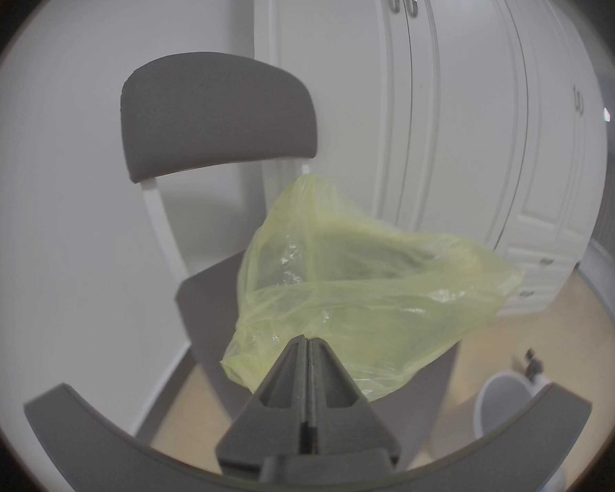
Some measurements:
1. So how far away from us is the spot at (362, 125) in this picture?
Looks like 37.8cm.
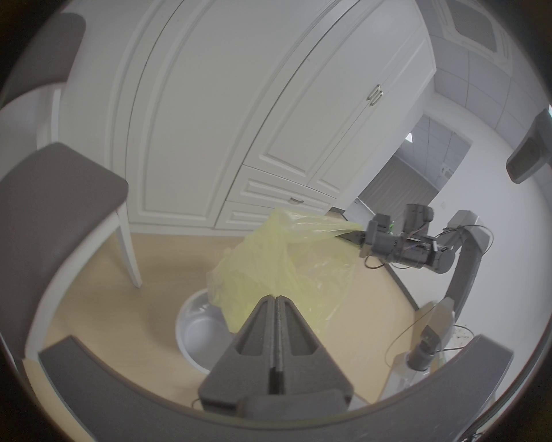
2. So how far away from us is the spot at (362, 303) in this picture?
Looks like 103.3cm.
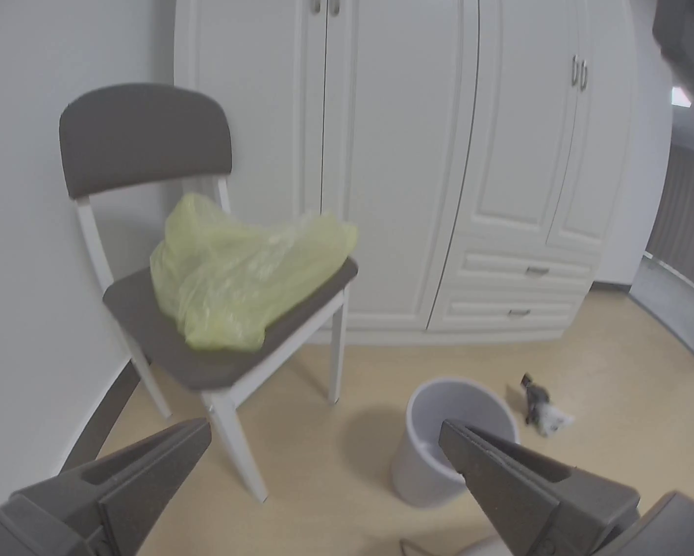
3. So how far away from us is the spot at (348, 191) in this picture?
Looks like 67.3cm.
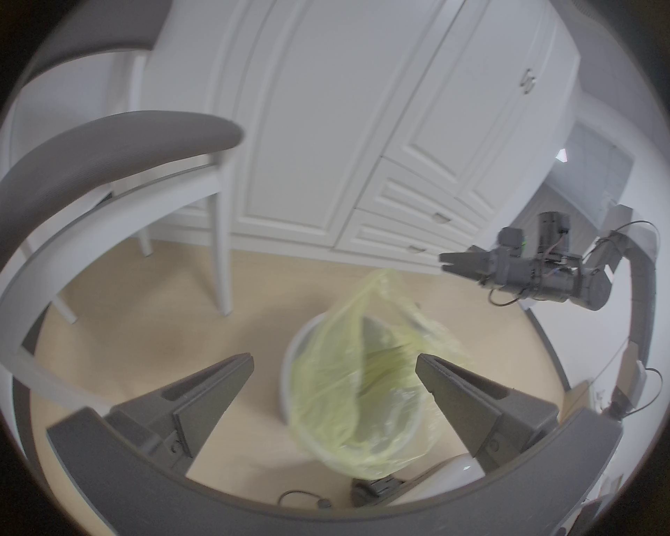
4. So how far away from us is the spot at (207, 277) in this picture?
Looks like 48.9cm.
